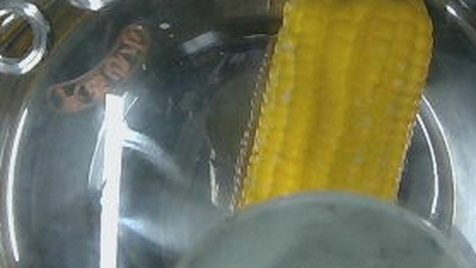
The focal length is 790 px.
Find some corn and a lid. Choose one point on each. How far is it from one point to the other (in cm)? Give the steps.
Corn: at (350, 55), depth ~ 23.5 cm
Lid: at (36, 118), depth ~ 25.4 cm
Offset in the image plane ~ 10.1 cm
Depth offset = 25.4 - 23.5 = 1.9 cm
Total distance = sqrt(offset in the image plane**2 + depth offset**2) = sqrt(10.1**2 + 1.9**2) = 10.3 cm
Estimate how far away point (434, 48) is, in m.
0.256
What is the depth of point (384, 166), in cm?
24.3
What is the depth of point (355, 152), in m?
0.239
